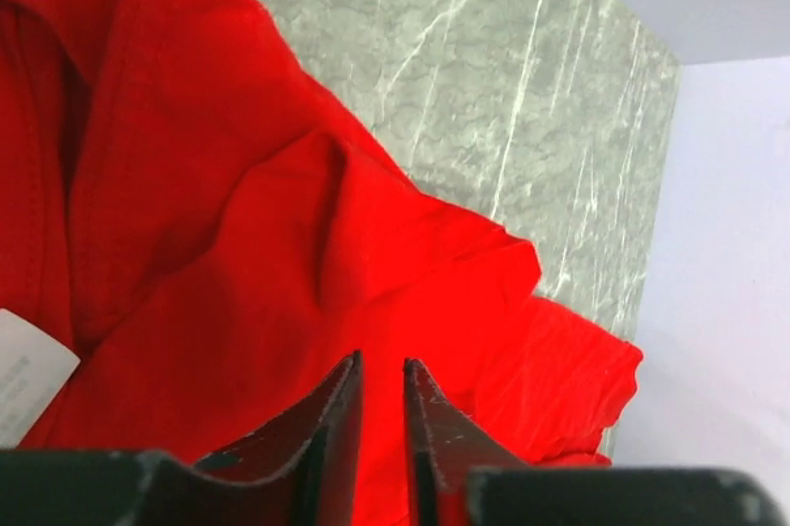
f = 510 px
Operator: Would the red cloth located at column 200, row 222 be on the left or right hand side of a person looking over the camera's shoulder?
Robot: left
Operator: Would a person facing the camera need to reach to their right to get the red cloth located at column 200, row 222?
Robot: yes
